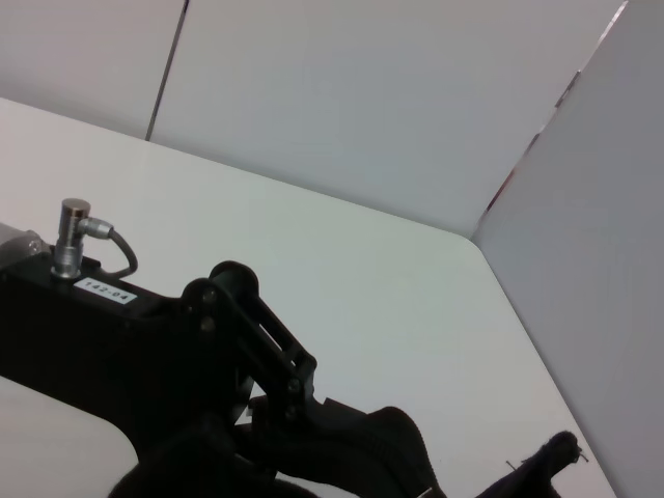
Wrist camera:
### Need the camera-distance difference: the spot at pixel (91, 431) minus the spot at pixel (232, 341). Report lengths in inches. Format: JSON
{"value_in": 5.6}

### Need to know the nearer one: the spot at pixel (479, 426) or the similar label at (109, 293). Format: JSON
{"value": "similar label at (109, 293)"}

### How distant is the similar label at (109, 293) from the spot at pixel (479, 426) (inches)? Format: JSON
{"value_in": 14.3}

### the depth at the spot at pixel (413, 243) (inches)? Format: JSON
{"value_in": 28.2}

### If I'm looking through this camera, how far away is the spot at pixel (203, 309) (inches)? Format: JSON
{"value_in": 8.6}

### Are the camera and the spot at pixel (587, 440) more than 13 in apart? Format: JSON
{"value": true}

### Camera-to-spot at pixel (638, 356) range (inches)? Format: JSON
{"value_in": 21.1}

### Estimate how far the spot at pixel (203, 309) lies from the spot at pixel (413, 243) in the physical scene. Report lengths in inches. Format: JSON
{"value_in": 20.3}

